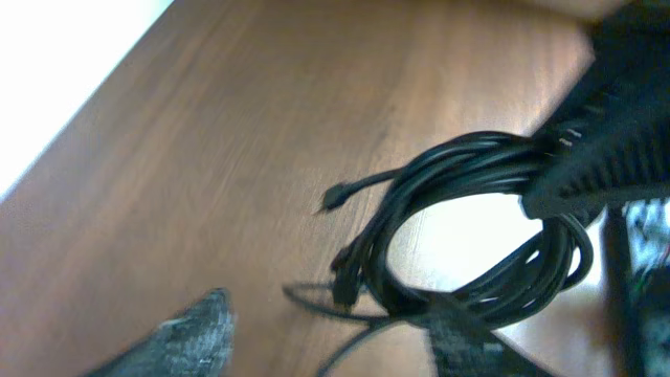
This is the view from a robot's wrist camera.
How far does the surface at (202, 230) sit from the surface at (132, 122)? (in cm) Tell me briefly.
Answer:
Taking depth into account, the surface at (132, 122) and the surface at (202, 230) are 19.8 cm apart.
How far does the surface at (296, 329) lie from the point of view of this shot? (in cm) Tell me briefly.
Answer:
In camera coordinates, the surface at (296, 329) has a depth of 35.9 cm.
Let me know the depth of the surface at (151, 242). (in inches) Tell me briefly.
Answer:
The depth of the surface at (151, 242) is 15.4 in.
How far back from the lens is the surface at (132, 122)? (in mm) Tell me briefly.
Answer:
The estimated depth of the surface at (132, 122) from the camera is 466 mm.
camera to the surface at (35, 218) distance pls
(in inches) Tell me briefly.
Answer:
The distance from the camera to the surface at (35, 218) is 15.4 in.
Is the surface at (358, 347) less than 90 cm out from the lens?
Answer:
yes
